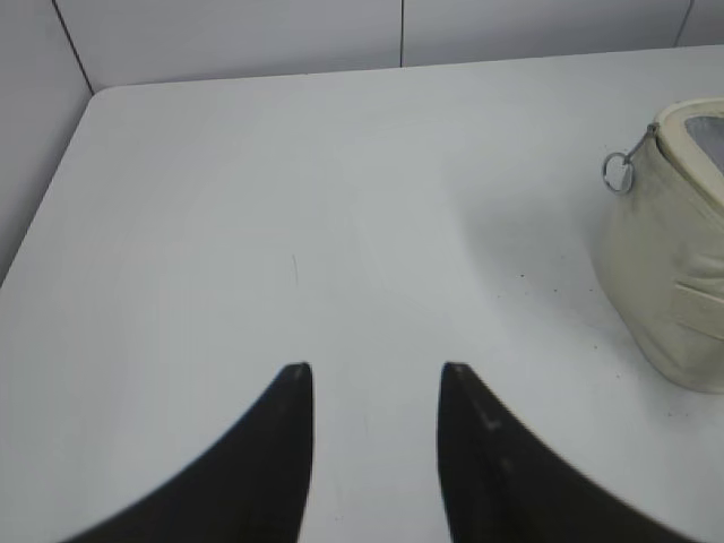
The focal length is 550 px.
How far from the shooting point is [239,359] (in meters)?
0.424

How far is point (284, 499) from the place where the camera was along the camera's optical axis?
8.8 centimetres

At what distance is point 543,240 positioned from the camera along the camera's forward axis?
19.68 inches

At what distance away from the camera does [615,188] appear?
545 millimetres

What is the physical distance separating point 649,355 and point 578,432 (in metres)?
0.085

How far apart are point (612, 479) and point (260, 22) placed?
613mm

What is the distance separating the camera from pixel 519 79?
0.694 meters

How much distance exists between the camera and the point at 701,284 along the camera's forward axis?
0.342 meters

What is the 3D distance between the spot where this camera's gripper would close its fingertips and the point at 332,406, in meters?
0.285

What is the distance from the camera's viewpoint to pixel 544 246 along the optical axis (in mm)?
495

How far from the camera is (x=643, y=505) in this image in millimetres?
341

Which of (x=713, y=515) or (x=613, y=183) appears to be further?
(x=613, y=183)

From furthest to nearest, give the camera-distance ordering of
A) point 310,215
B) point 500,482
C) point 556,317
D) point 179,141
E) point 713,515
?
point 179,141 → point 310,215 → point 556,317 → point 713,515 → point 500,482

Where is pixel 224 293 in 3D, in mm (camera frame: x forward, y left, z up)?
(470, 116, -34)

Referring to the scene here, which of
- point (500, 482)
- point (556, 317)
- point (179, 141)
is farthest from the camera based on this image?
point (179, 141)

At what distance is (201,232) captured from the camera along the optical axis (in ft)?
1.720

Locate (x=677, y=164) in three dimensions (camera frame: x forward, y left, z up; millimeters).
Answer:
(347, -195, 55)

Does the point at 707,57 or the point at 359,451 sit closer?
the point at 359,451

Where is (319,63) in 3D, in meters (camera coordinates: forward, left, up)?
(0.740, 0.056, 0.251)

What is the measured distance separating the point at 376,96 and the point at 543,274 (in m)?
0.326

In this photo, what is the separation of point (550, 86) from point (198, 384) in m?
0.533

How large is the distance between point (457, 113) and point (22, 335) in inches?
19.18

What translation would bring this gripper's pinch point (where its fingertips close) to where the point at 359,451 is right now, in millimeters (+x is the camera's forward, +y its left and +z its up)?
(250, 4, -100)

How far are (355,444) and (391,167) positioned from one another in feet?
0.992

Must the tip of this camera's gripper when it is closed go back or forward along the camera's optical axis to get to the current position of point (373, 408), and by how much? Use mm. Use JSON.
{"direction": "forward", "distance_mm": 271}

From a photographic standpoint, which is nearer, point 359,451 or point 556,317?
point 359,451

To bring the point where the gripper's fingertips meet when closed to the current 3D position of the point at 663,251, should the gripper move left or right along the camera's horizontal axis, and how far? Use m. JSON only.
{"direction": "right", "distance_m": 0.194}
